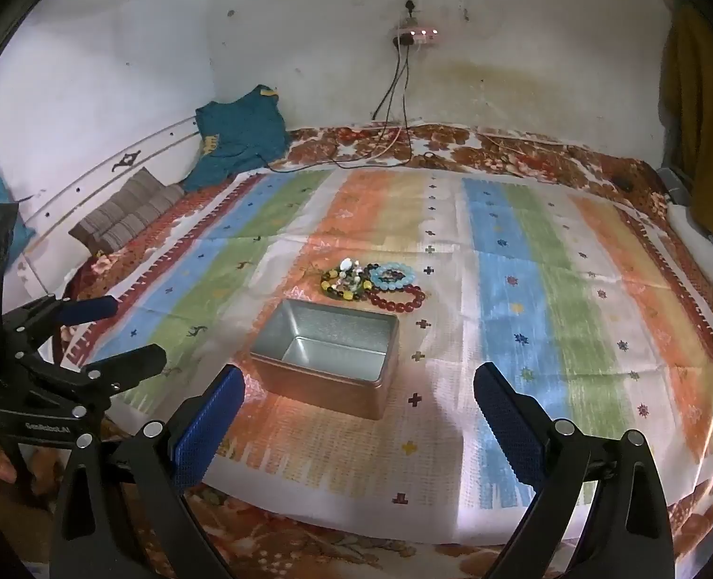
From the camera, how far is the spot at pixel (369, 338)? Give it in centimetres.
It's 34 cm away.
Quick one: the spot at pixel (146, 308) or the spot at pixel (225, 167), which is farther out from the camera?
Farther: the spot at pixel (225, 167)
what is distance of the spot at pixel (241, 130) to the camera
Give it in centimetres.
Roughly 99 cm.
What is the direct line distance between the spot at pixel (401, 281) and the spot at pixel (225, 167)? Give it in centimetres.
They're about 83 cm apart.
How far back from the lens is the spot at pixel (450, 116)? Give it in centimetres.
Roughly 95 cm.
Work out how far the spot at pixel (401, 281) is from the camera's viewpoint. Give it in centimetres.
Close to 44 cm.
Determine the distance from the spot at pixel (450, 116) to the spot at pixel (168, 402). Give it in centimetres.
Around 121 cm, point to point.
